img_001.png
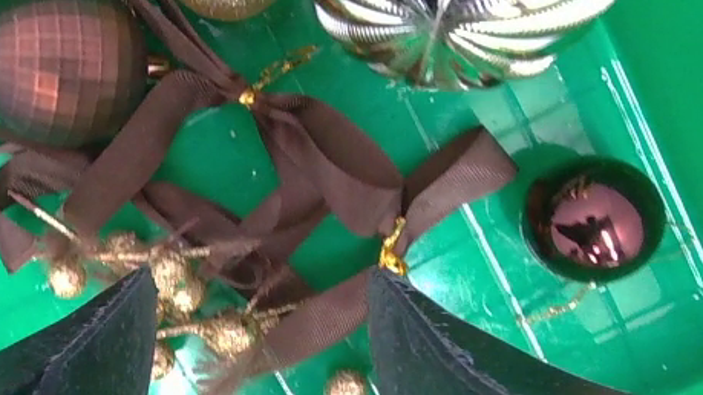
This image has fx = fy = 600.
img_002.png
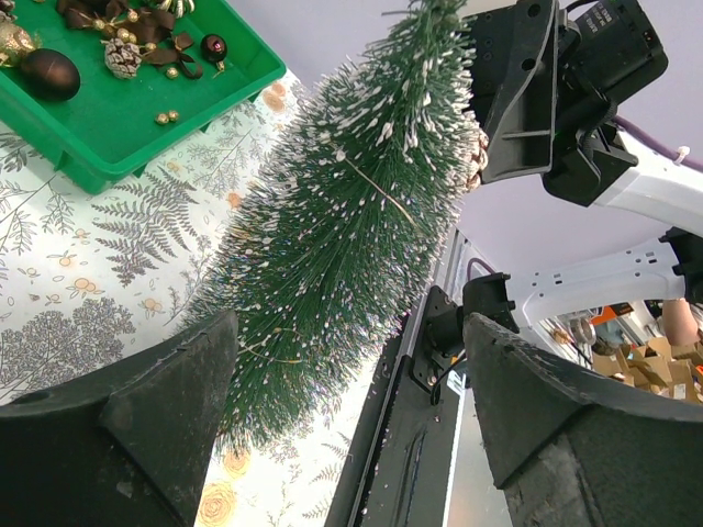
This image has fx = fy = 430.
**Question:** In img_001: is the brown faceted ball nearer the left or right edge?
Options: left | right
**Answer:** left

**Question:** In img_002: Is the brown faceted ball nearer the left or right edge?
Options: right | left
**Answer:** left

